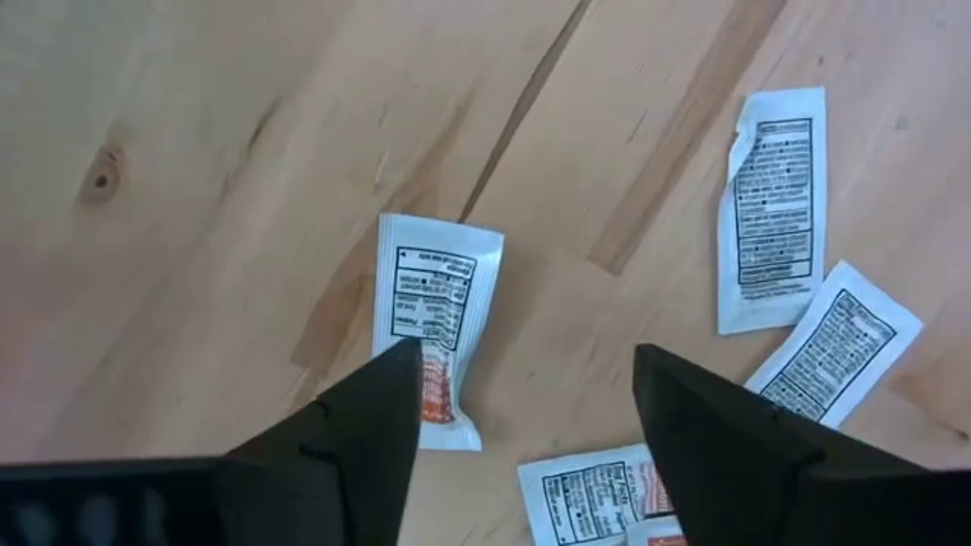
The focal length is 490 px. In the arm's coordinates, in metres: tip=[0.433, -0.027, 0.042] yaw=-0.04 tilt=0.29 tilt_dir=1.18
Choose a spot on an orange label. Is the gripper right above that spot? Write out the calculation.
Orange label: at (436, 396)
Going straight down, the gripper lands at: (517, 341)
Error right in the picture: about -0.022 m
Error up in the picture: about -0.015 m
Picture right, in the arm's axes = (cos(yaw), sin(yaw)) = (cos(-0.04), sin(-0.04)) = (0.999, -0.040)
Picture up, in the arm's axes = (-sin(yaw), cos(yaw)) = (0.040, 0.999)
Move = error right * picture right + error up * picture up = -0.022 * (0.999, -0.040) + (-0.015) * (0.040, 0.999) = (-0.023, -0.014) m
Goal = tip + move = (0.433, -0.027) + (-0.023, -0.014) = (0.410, -0.041) m
Distance to move = sqrt((-0.023)^2 + (-0.014)^2) = 0.027 m
Lined up (within 0.02 m)? 0.027 >= 0.02, so no
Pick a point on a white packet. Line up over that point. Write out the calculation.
White packet: at (440, 257)
Going straight down, the gripper lands at: (517, 341)
Error right in the picture: about -0.021 m
Error up in the picture: about 0.023 m
Picture right, in the arm's axes = (cos(yaw), sin(yaw)) = (cos(-0.04), sin(-0.04)) = (0.999, -0.040)
Picture up, in the arm's axes = (-sin(yaw), cos(yaw)) = (0.040, 0.999)
Move = error right * picture right + error up * picture up = -0.021 * (0.999, -0.040) + 0.023 * (0.040, 0.999) = (-0.020, 0.024) m
Goal = tip + move = (0.433, -0.027) + (-0.020, 0.024) = (0.413, -0.003) m
Distance to move = sqrt((-0.020)^2 + 0.024^2) = 0.031 m
Lined up before moving (within 0.02 m)? 0.031 >= 0.02, so no
